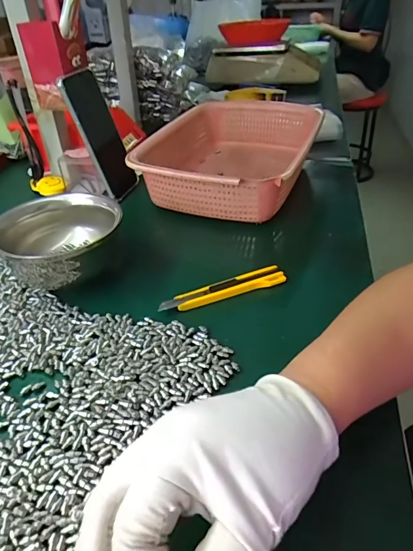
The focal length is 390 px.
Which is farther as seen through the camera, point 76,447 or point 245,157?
point 245,157

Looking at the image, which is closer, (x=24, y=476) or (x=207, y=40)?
(x=24, y=476)

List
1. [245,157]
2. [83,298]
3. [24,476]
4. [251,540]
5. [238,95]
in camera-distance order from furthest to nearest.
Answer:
[238,95], [245,157], [83,298], [24,476], [251,540]

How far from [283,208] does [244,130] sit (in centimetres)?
23.0

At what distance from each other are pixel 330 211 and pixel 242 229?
12.9 centimetres

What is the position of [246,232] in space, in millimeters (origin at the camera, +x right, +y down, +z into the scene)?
(49, -53, 480)

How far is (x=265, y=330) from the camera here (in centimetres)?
34.7

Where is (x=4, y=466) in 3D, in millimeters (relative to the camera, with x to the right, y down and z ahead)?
(-131, 123, 253)

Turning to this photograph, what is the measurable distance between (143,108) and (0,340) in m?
0.650

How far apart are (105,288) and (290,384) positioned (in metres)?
0.267

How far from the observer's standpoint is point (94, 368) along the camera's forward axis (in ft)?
1.031

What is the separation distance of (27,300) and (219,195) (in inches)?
9.38

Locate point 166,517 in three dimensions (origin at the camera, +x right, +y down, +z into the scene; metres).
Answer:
(-0.015, 0.093, 0.150)

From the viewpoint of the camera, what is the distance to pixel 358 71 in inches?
87.18

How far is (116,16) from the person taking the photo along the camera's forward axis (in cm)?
70.4

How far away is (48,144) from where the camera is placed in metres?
0.574

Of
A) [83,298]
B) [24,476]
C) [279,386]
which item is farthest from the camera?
[83,298]

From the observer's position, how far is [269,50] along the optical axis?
109.5 cm

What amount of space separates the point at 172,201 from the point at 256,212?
0.364 feet

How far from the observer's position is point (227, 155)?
2.327ft

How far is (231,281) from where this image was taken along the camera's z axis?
386mm

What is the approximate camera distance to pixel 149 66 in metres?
0.780

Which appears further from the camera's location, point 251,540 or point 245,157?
point 245,157
